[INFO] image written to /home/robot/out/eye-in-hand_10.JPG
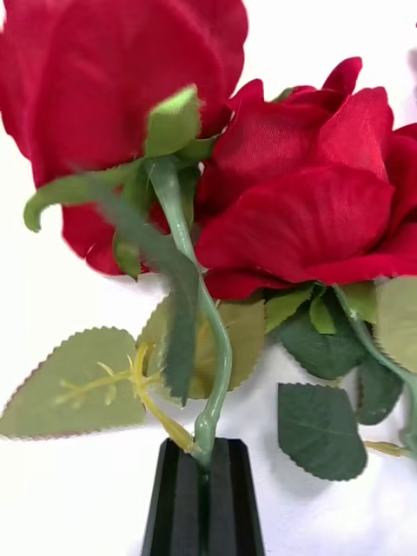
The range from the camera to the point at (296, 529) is one hundred thirty millimetres.
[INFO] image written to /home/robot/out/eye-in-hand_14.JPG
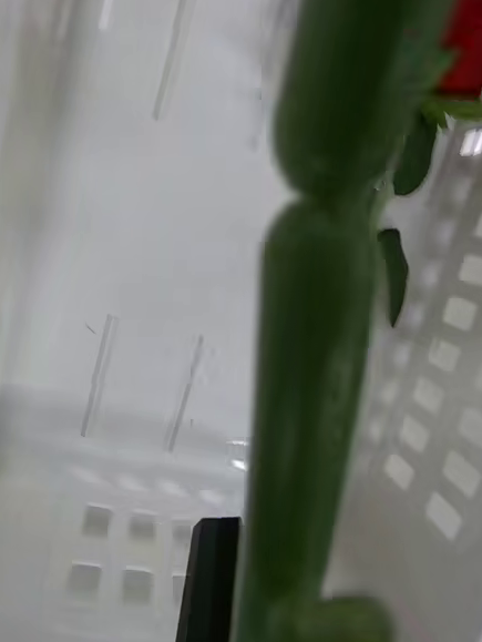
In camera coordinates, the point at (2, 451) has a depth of two hundred forty-three millimetres.
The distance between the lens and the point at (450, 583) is two hundred twelve millimetres.
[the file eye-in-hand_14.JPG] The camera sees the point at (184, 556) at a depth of two hundred thirty-seven millimetres.
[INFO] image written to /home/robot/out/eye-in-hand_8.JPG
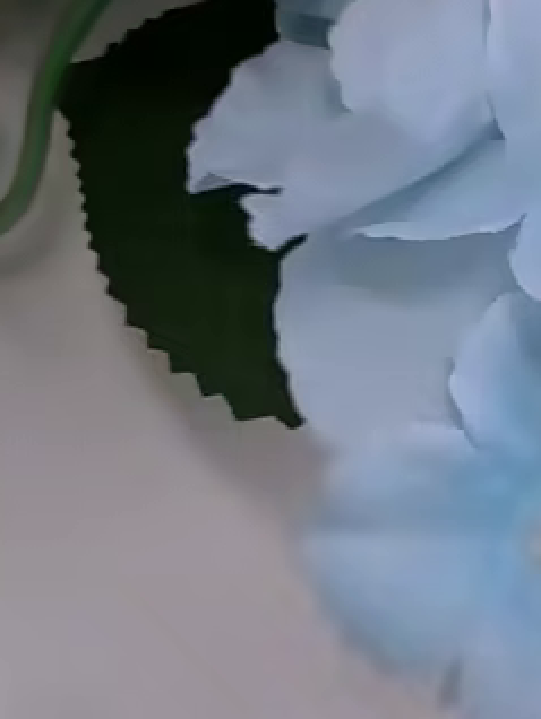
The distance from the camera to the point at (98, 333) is one hundred seventy-four millimetres.
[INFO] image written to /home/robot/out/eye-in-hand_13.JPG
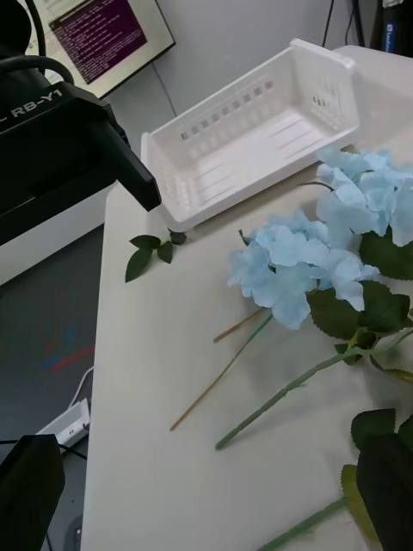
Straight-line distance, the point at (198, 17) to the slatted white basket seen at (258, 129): one thousand six hundred seventy-five millimetres.
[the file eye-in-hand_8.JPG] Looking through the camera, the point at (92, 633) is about one hundred eighty-eight millimetres away.
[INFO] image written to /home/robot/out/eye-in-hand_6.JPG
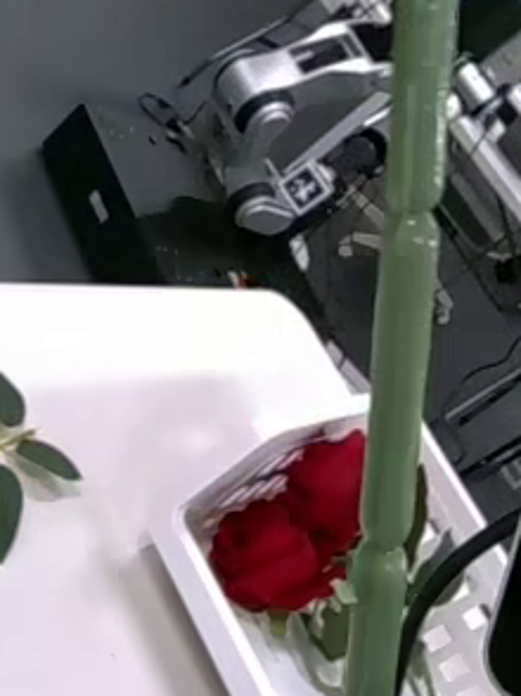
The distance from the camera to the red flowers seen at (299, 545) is six hundred twelve millimetres.
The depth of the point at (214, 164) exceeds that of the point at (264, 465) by one thousand six hundred thirty millimetres.
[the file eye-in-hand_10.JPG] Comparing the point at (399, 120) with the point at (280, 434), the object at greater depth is the point at (399, 120).
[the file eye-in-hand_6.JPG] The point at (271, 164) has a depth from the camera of two thousand one hundred eighty-one millimetres.
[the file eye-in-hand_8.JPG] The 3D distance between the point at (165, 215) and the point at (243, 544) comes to sixty-seven millimetres.
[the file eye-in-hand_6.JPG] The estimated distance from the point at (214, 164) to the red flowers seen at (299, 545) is one thousand seven hundred fifty-six millimetres.
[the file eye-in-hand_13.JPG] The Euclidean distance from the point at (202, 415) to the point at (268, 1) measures two thousand three hundred seventy-five millimetres.
